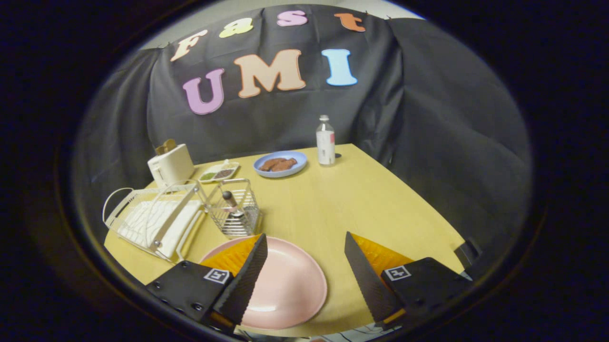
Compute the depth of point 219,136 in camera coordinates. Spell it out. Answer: Seven hundred seventy-six millimetres
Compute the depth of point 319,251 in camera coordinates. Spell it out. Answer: Two hundred sixty-four millimetres
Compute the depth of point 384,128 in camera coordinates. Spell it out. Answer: Seven hundred seventy-one millimetres
